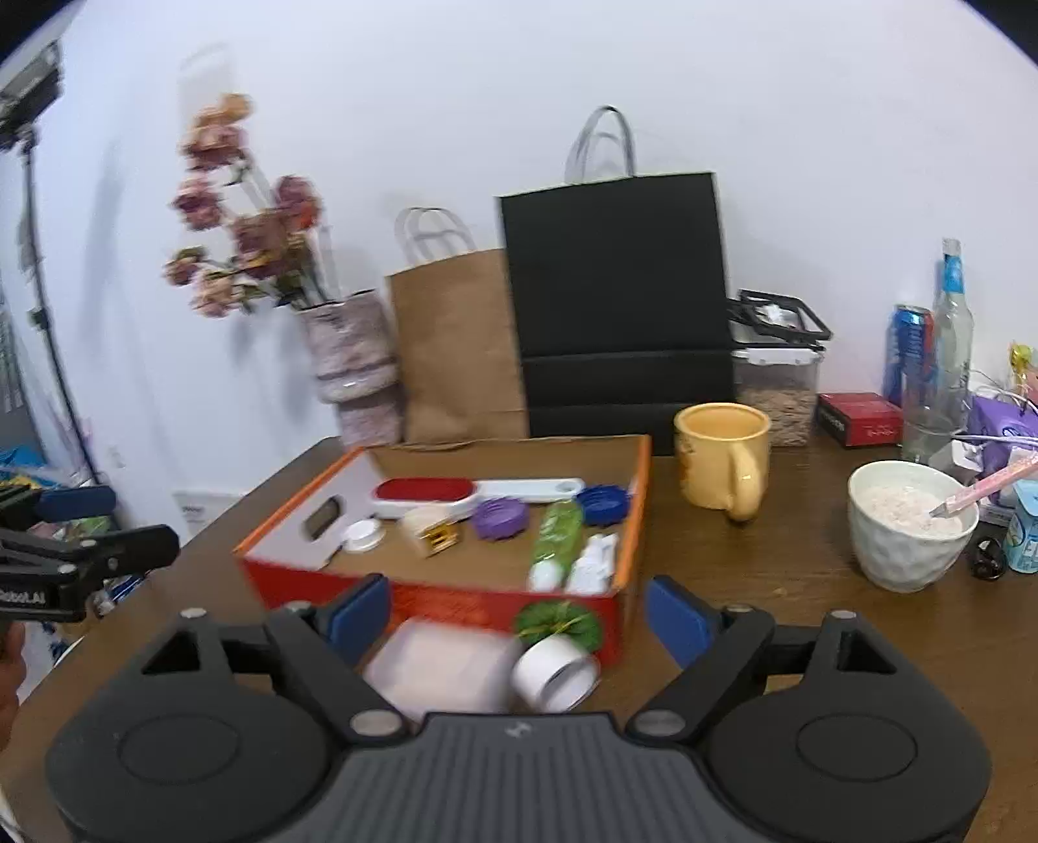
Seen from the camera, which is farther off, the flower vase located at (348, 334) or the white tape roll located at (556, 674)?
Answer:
The flower vase is more distant.
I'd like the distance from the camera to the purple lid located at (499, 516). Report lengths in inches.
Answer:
It's about 17.9 in away.
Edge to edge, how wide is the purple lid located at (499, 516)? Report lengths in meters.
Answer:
My estimate is 0.053 m.
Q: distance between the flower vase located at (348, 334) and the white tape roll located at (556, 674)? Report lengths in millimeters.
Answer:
approx 549 mm
